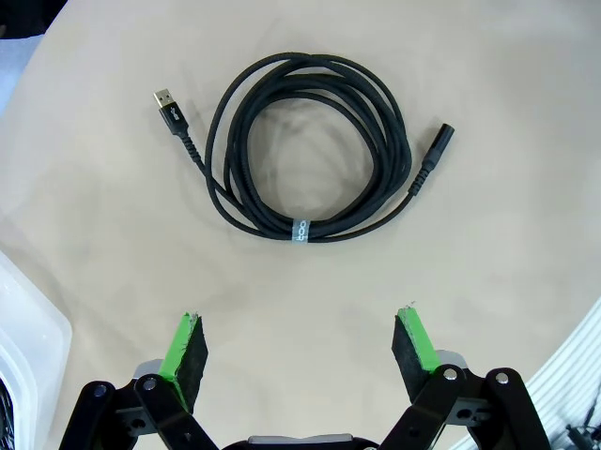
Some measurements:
The spot at <146, 142> lies at roughly 9.5 in from the camera.
From the lens, the spot at <557, 124> is about 8.8 in away.
The camera is separated from the spot at <77, 157> by 9.6 in.
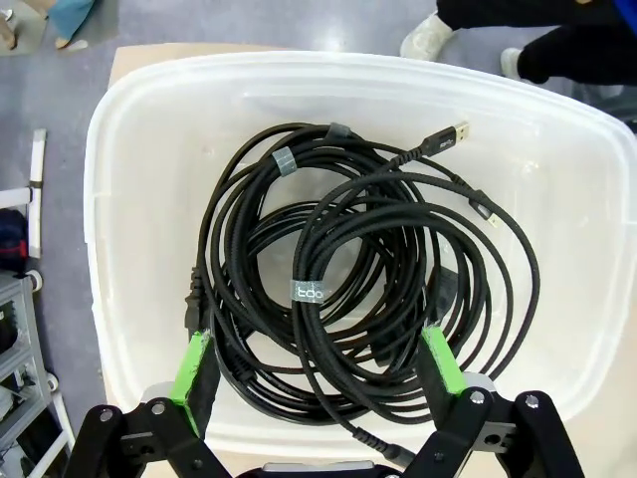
The spot at <441, 18> lies at roughly 36.3 in from the camera.
From the lens, the spot at <263, 433> is about 7.6 in away.
The camera is separated from the spot at <592, 465> by 14.4 in.
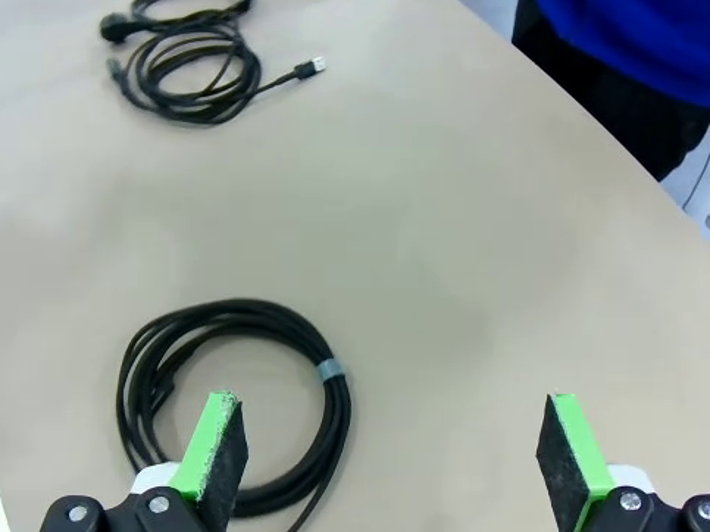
The spot at <184, 288> lies at roughly 14.2 in from the camera.
From the lens, the spot at <59, 446> is about 11.5 in away.
The camera is separated from the spot at <529, 338> by 14.0 in.
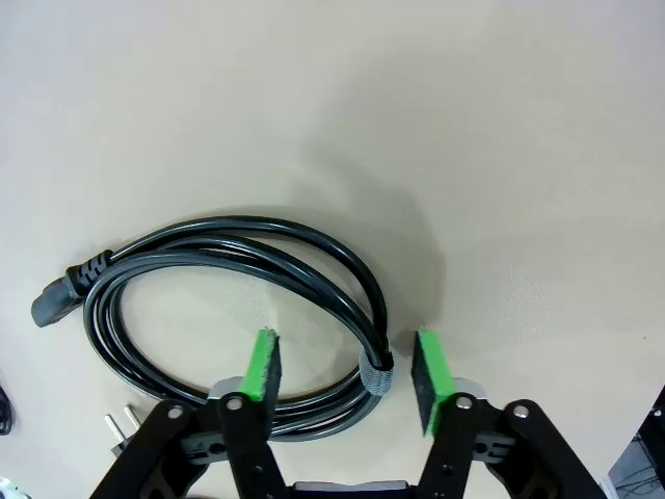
The spot at <80, 362> lies at roughly 7.6 in from the camera.
From the lens, the spot at <228, 63> is about 4.9 in away.
The camera is separated from the spot at <100, 344> by 6.8 in.
